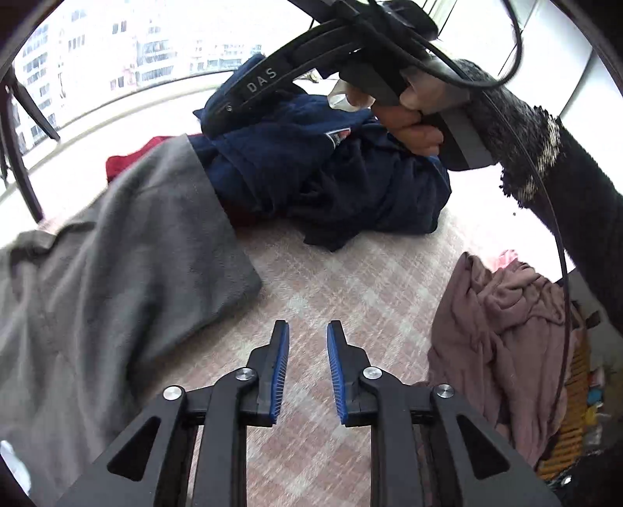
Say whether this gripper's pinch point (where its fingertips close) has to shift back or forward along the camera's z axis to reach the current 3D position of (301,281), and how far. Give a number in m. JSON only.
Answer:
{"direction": "forward", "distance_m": 0.051}

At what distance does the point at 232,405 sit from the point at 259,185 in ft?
0.496

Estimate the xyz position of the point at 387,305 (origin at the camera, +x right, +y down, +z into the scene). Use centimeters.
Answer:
(6.7, 3.5, 19.2)

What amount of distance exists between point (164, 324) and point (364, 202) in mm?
182

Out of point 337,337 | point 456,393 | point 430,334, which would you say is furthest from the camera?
point 430,334

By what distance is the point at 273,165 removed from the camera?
0.172m

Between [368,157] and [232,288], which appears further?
[368,157]

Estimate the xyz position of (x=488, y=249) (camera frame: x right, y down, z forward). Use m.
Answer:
(0.279, -0.023, 0.294)

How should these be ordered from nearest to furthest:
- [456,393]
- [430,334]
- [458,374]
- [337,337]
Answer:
[456,393]
[337,337]
[458,374]
[430,334]

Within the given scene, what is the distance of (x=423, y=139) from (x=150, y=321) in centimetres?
20.8

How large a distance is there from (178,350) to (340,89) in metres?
0.202

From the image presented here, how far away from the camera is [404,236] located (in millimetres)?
245

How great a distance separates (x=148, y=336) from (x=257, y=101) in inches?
6.42

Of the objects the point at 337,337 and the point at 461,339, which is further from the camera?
the point at 461,339

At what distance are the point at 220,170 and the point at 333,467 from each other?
230 mm

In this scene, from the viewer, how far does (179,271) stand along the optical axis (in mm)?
144

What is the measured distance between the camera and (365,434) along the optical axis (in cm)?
13.0

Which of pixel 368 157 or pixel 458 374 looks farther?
pixel 368 157

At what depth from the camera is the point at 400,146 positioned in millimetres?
215

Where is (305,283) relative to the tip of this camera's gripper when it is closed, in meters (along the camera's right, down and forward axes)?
(-0.001, -0.020, 0.051)

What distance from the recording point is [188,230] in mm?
152

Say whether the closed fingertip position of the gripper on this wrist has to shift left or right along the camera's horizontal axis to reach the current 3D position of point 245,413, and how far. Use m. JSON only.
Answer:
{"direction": "left", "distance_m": 0.019}

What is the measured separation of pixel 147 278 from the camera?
0.435 feet

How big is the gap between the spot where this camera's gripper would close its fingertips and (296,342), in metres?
0.032

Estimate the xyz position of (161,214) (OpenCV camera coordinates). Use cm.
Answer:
(-10.6, -3.6, 14.6)

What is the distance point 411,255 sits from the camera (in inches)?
9.18

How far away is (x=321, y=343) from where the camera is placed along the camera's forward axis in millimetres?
160
